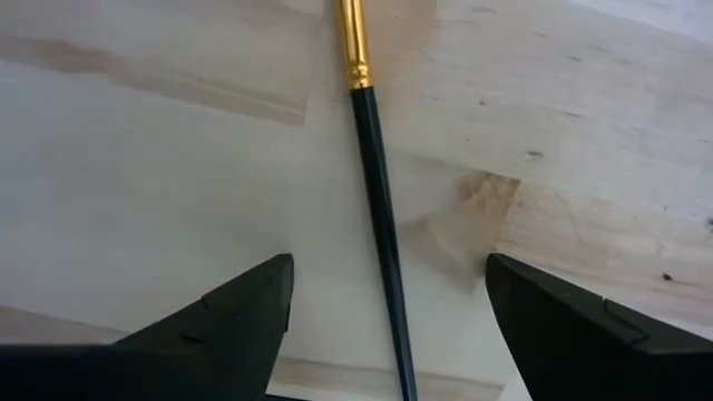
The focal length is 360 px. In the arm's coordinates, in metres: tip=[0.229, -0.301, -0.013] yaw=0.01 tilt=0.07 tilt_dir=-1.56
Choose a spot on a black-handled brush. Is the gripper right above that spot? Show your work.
Black-handled brush: pixel (378, 212)
Where the gripper would land: (392, 264)
Offset right in the image ≈ -0.005 m
Offset up in the image ≈ 0.018 m
Image right, in the arm's axes = (cos(yaw), sin(yaw)) = (cos(0.01), sin(0.01)) = (1.000, 0.010)
Image up, in the arm's axes = (-sin(yaw), cos(yaw)) = (-0.010, 1.000)
Move = offset right × image right + offset up × image up = -0.005 × (1.000, 0.010) + 0.018 × (-0.010, 1.000) = (-0.005, 0.018) m
Goal = tip + move = (0.229, -0.301) + (-0.005, 0.018) = (0.224, -0.283) m
Length of the move = √((-0.005)² + 0.018²) = 0.019 m
Lined up (within 0.02 m)? 0.019 < 0.02, so yes
